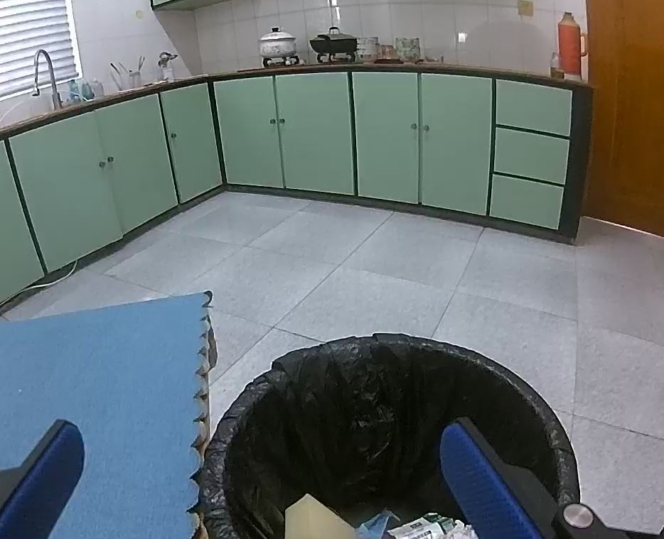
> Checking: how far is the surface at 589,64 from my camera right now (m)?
1.86 metres
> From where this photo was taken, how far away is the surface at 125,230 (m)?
2.09 metres
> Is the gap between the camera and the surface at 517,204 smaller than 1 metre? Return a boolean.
false
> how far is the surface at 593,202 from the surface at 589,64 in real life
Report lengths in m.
0.78 metres
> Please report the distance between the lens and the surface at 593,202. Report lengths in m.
2.17 metres
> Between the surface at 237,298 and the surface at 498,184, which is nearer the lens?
the surface at 237,298
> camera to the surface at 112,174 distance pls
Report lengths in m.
1.94 metres
